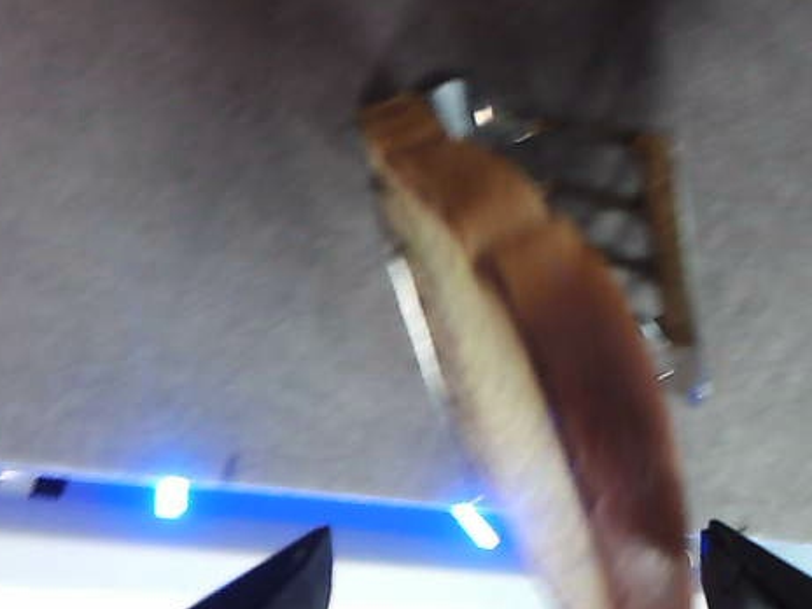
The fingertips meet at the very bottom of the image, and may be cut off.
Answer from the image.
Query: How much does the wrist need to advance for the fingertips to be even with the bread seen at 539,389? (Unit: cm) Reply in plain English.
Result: 3 cm in the pointing direction.
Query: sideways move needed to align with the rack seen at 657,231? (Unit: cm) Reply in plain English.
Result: 5 cm right, more or less.
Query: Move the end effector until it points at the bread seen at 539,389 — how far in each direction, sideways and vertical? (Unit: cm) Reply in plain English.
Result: 0 cm right and 2 cm up in the gripper's frame.
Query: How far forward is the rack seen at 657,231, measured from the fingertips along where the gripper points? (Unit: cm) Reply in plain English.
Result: About 17 cm.
